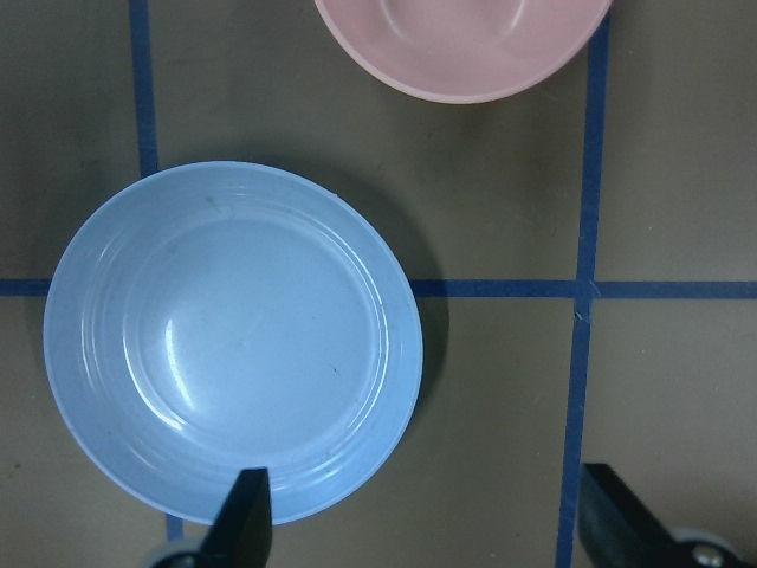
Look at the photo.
The pink plate at x=440, y=50 sits on which side of the fingers, left or right?
[A] left
[B] right
[B] right
vertical distance from gripper axis to the white plate at x=232, y=328 (gripper frame)?
Up 20 mm.
side-to-side offset of the white plate at x=232, y=328 from fingertips
[A] left 96 mm
[B] right 96 mm
[A] left 96 mm
Measure how far the pink plate at x=440, y=50 sits above or below the gripper's centerline in the wrist view.
[A] down 164 mm
[B] up 164 mm
[B] up 164 mm
